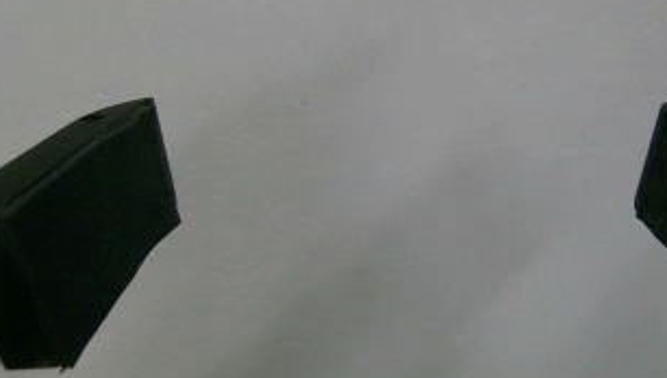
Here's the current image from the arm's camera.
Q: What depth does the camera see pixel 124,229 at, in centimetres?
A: 8.2
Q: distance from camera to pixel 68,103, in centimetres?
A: 19.3
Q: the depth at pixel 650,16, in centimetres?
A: 19.2
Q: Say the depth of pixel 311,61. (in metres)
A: 0.194
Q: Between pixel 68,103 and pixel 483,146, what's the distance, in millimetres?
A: 162
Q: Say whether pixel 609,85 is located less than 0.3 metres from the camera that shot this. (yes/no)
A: yes
